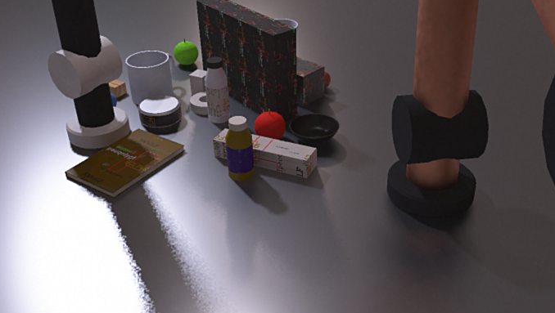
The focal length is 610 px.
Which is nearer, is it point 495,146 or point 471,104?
point 471,104

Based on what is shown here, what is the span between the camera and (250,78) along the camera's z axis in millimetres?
1250

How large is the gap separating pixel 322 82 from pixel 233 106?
0.653ft

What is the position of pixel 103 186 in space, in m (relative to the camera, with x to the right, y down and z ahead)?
(-0.296, 0.051, 1.049)

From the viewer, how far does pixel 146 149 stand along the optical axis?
45.19 inches

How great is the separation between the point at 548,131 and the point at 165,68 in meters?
0.987

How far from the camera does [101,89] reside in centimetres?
114.5

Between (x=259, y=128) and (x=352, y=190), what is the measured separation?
8.95 inches

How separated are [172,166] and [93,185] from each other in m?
0.141

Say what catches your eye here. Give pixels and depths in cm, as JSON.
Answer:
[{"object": "box", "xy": [275, 154], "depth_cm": 107.3}, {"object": "book", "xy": [124, 163], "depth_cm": 111.0}, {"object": "mug", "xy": [151, 76], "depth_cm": 128.3}, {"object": "block", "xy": [117, 88], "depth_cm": 134.8}]

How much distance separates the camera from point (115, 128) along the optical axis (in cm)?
117.3

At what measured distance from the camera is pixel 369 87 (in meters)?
1.363

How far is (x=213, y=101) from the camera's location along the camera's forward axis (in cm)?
122.1

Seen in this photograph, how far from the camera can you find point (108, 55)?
112.8 centimetres

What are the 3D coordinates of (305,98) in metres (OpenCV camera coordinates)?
(0.060, -0.123, 1.290)

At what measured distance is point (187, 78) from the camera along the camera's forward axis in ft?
4.690
